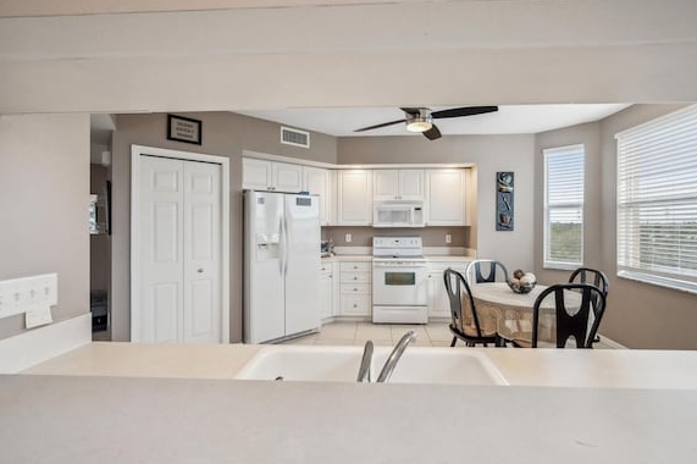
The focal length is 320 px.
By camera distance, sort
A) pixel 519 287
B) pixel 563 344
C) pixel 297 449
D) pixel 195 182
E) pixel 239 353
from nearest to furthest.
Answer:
1. pixel 297 449
2. pixel 239 353
3. pixel 563 344
4. pixel 519 287
5. pixel 195 182

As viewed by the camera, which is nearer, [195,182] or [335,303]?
[195,182]

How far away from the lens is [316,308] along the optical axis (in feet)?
13.1

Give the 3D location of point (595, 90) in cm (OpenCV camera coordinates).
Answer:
(55, -31, 67)

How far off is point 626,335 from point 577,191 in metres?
1.67

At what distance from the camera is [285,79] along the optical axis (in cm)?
65

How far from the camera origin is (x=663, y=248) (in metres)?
2.70

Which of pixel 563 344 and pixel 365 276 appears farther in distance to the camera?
pixel 365 276

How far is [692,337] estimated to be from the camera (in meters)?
2.34

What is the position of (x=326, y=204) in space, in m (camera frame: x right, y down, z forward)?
(-0.31, -0.41, 4.62)

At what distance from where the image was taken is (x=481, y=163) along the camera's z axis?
434cm

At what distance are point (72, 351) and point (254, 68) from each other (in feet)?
3.71

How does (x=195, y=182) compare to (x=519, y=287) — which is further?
(x=195, y=182)

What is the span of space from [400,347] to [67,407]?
0.81m

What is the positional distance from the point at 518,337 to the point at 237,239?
9.28 ft

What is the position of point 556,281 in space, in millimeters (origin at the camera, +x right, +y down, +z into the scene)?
(2677, 631, 3946)

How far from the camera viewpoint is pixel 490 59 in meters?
0.56

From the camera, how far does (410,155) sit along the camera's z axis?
4.52m

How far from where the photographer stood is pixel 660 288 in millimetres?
2673

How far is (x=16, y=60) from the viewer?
23.0 inches

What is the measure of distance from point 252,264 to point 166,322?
3.05 feet

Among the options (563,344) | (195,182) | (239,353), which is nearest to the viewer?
(239,353)

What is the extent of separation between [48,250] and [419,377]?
4.29 feet
